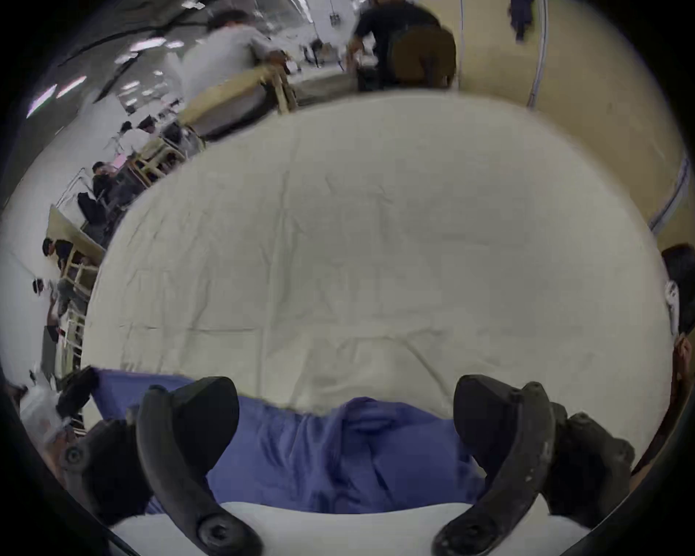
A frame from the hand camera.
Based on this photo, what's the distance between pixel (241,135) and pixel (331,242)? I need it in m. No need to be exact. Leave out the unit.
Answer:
0.63
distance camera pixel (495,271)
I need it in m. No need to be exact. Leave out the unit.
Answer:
0.18
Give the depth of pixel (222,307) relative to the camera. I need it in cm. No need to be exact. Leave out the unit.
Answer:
22
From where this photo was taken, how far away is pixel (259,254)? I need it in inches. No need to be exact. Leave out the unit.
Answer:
10
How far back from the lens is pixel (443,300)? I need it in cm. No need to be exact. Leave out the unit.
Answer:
18
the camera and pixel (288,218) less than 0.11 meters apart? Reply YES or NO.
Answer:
NO
